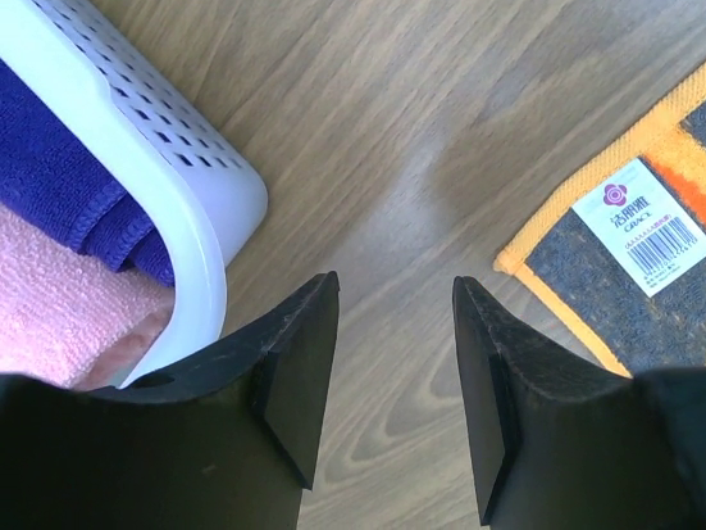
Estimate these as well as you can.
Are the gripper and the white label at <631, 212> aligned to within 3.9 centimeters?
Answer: no
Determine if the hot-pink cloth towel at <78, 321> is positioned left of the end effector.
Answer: yes
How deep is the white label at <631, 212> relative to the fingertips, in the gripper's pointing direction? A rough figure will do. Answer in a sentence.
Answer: The white label at <631, 212> lies ahead of the gripper tips, along the gripper axis, by 5 centimeters.
